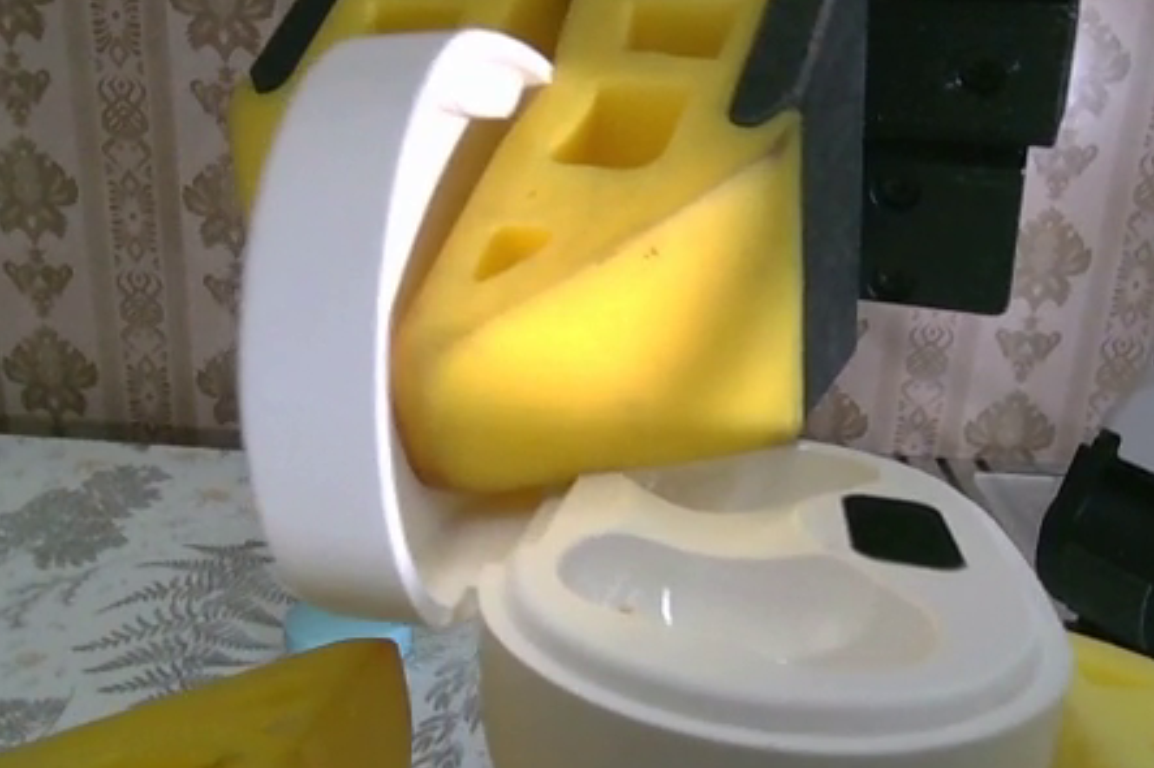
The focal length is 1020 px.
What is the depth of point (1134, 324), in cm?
72.4
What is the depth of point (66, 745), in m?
0.072
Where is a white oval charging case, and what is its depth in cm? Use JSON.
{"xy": [761, 745], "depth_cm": 5.7}
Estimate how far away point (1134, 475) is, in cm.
40.1
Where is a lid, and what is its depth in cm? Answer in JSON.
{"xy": [368, 542], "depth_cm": 7.3}
